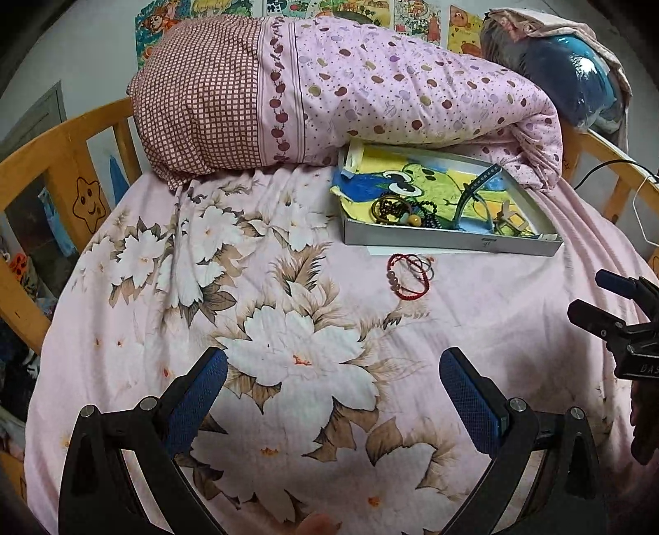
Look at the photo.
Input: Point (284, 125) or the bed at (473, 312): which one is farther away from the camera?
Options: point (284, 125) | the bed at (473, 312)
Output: point (284, 125)
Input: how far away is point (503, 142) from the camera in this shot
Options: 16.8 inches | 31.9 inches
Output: 16.8 inches
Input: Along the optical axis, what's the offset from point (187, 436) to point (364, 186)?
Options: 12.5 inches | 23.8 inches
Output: 12.5 inches
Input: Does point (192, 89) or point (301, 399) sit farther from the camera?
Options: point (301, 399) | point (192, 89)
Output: point (192, 89)
